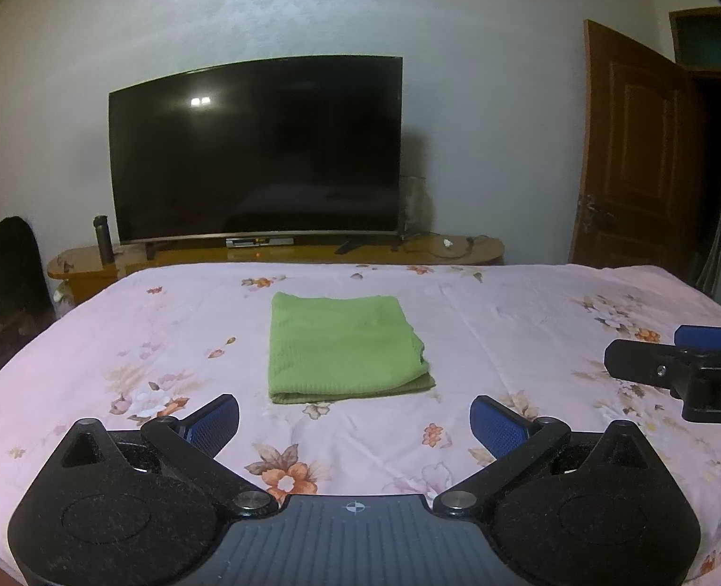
Can you tell how far the spot at pixel (192, 255) is from the camera, in metres? Answer: The camera depth at the spot at pixel (192, 255) is 1.30m.
Can you tell how far the spot at pixel (540, 94) is from the camera, in metres? Answer: The camera depth at the spot at pixel (540, 94) is 1.34m.
Can you tell how far the spot at pixel (534, 108) is from the camera, in metres? Answer: The camera depth at the spot at pixel (534, 108) is 1.38m.
Can you tell how far the spot at pixel (512, 434) is from the camera, in metres? Answer: The camera depth at the spot at pixel (512, 434) is 0.10m.
